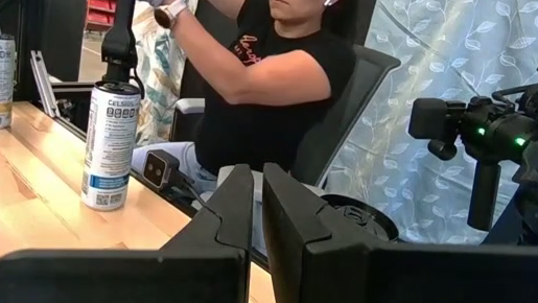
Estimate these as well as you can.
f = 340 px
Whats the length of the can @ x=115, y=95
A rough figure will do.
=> approx. 16 cm
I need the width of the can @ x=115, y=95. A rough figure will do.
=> approx. 6 cm
